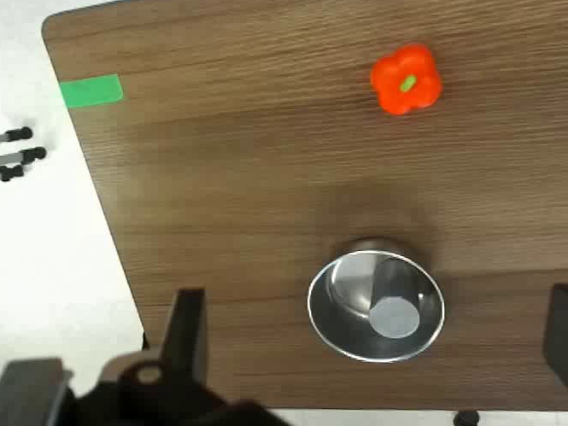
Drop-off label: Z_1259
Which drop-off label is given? The drop-off label is Z_1259.
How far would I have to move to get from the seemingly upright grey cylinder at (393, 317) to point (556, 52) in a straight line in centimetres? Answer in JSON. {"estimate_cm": 24.3}
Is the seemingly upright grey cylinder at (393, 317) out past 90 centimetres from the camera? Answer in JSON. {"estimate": false}
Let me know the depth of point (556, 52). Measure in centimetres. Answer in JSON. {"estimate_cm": 48.1}
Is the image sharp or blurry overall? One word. Blurry
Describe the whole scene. A brown wood-grain tabletop is seen from above, with a metal bowl containing a grey cylinder and an orange-red object with a green stem-like centre. A strip of green tape is stuck near the table's left edge. Dark gripper parts show at the bottom left and right edge, and a pale floor is visible beyond the table.
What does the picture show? A wooden-looking table holds a shiny metal bowl with a grey cylinder in it and an orange-red pepper-like object, with dark gripper parts at the edges.
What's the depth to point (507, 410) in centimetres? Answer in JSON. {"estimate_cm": 64.2}
